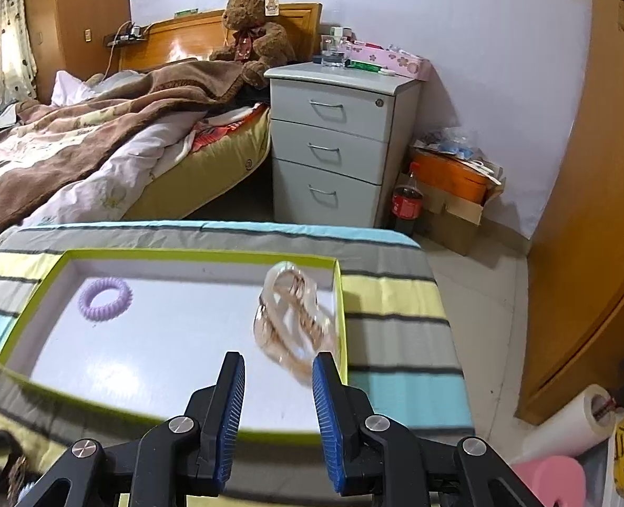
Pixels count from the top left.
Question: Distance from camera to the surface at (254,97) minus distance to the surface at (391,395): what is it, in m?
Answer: roughly 0.820 m

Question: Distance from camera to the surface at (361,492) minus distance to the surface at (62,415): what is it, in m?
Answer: roughly -0.107 m

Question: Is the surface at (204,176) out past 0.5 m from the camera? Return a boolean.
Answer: true

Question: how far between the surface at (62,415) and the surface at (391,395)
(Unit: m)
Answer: roughly 0.256 m

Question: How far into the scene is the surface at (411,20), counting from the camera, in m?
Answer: roughly 0.981 m

